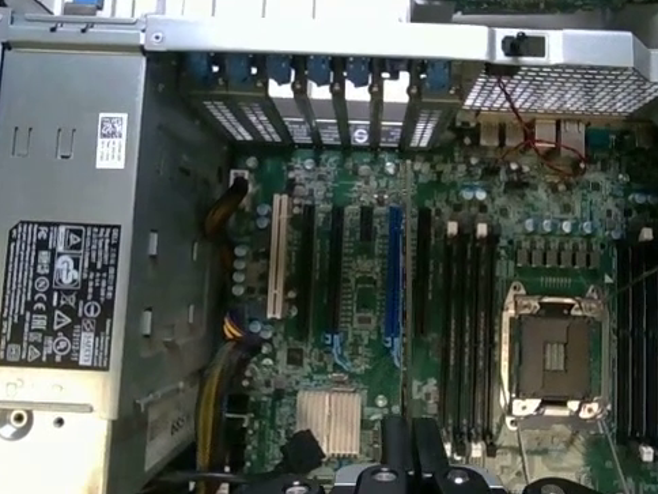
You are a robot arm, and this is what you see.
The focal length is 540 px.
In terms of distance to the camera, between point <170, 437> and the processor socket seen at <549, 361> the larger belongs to the processor socket seen at <549, 361>.
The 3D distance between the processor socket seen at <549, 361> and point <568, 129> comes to 6.4 in.
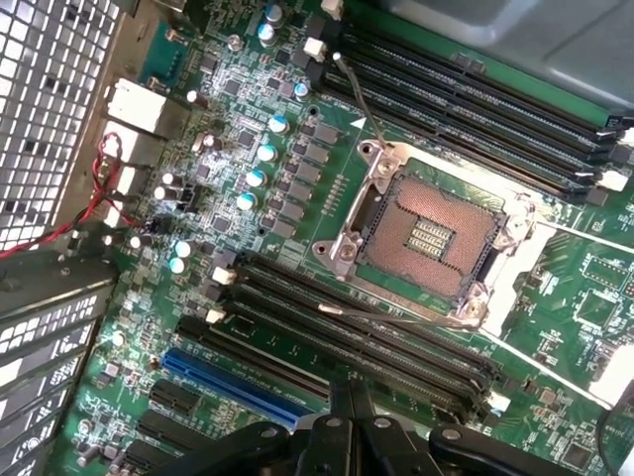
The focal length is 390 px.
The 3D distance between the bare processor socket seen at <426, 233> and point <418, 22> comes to 4.1 in.
